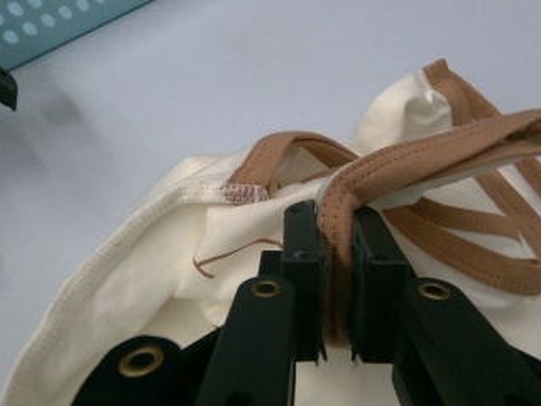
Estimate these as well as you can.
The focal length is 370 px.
(1) Between pixel column 267, row 32 and pixel column 127, row 146, which is further from where the shot was taken?
Solution: Pixel column 267, row 32
(2) nearer the camera? the cream garment located at column 144, row 279 or pixel column 345, row 98
Solution: The cream garment located at column 144, row 279
(3) the depth at the brown strap located at column 406, row 166? Roughly is fine.
Solution: 9 cm
(4) please estimate depth for pixel column 465, row 58
Roughly is fine.
Solution: 24 cm
(5) i need the depth for pixel column 220, row 276
Roughly is fine.
Solution: 13 cm
(6) Give me the depth of pixel column 171, row 115. Roughly is fine.
Solution: 25 cm
